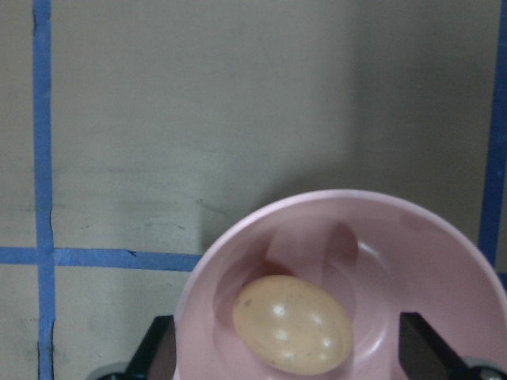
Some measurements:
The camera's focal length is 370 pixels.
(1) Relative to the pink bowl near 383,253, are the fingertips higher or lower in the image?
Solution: lower
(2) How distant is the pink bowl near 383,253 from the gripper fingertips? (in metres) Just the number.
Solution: 0.062
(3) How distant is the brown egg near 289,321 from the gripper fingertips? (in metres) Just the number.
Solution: 0.008
